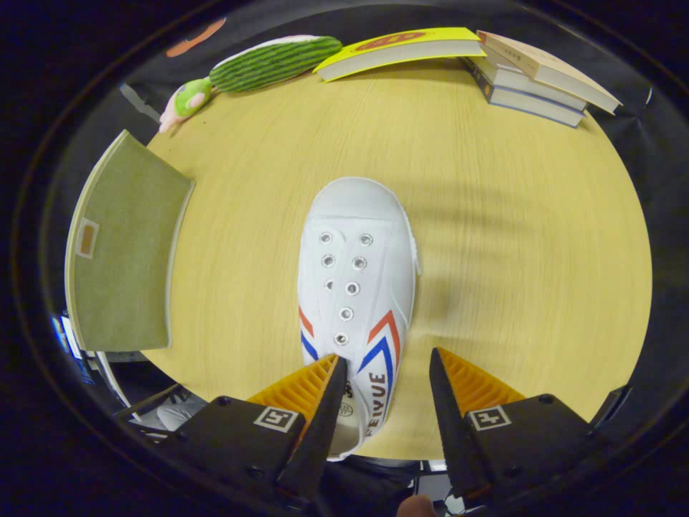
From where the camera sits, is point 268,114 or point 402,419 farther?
point 268,114

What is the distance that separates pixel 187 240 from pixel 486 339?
14.35 inches

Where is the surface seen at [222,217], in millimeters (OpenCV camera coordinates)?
(-153, -56, 252)

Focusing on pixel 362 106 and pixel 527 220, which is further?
pixel 362 106

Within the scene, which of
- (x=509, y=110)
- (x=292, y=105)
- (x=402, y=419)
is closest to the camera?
(x=402, y=419)

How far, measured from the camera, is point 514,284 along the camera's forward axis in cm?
15.8

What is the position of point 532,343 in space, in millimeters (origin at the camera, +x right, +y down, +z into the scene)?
(162, 89, 140)

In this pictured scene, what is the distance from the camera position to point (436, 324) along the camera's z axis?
168mm

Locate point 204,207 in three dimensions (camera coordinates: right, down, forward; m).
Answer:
(-0.196, -0.079, 0.267)

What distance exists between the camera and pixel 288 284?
0.21m

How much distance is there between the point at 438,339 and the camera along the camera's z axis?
6.50 inches

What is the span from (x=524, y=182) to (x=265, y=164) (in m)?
0.30

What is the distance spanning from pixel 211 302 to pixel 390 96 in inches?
15.23

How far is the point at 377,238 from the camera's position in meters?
0.15

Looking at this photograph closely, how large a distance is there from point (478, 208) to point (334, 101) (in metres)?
0.28

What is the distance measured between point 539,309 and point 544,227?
0.309 feet

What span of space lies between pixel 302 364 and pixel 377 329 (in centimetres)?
10.1

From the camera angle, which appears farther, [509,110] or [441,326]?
[509,110]

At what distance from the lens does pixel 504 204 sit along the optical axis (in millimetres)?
177

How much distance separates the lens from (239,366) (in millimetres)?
199

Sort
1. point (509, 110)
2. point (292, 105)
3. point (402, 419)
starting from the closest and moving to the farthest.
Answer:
point (402, 419), point (509, 110), point (292, 105)

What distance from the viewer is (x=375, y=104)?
0.25 meters

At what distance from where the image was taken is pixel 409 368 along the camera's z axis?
0.542 ft
